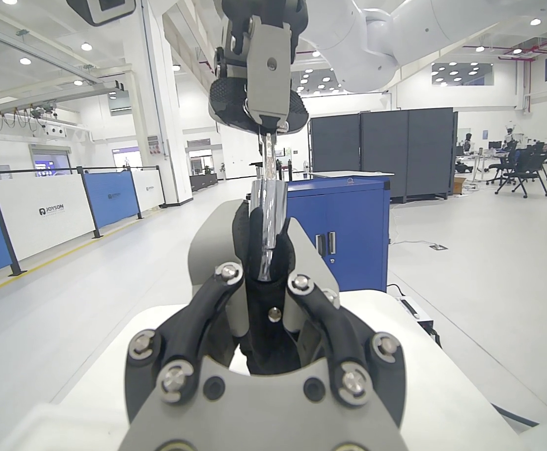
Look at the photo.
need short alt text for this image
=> Two robot end effectors meet at a shiny metal part in a bright, white-floored workspace.
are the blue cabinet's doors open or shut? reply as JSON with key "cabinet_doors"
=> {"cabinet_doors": "shut"}
In this picture, how far from the camera is the spot at pixel <38, 71>? No need to be exact. Tell me briefly.
=> Depth: 4.3 m.
Of the spot at pixel <84, 337> and the spot at pixel <184, 87>, which has the smaller depth? Answer in a sentence.
=> The spot at pixel <84, 337> is closer.
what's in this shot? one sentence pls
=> A wrist-level view of a black and grey gripper with a shiny metal piece at its fingertips, and another robot hand reaching down to it in a big white lab-like hall.
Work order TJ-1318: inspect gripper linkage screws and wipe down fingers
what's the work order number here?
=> The work order number is TJ-1318.
Camera-to-chrome cylinder at <267, 216> range? No need to be exact. Answer in a sentence.
=> That's 0.1 m.
Which is at less depth: the spot at pixel <34, 318> or the spot at pixel <74, 88>? Answer in a sentence.
=> I'd say the spot at pixel <34, 318>.
